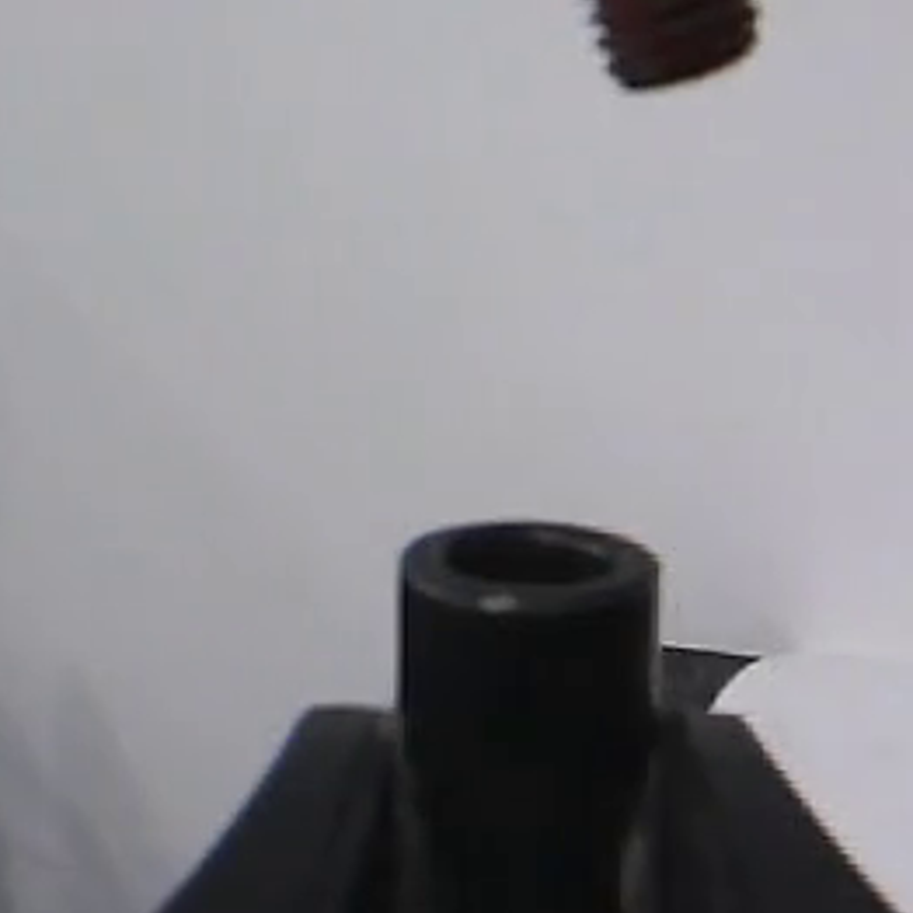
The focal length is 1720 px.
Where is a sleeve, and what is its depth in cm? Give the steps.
Position in the image: (524, 642)
Endpoints: (402, 803), (642, 803)
Apparent size = 642 - 402 = 240 px
Physical size: about 1.5 cm
Distance from the camera = focal length * physical size / apparent size = 1720 * 1.5 / 240 = 10.8 cm
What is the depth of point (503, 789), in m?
0.106
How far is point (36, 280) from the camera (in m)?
1.174
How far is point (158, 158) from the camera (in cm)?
105.6
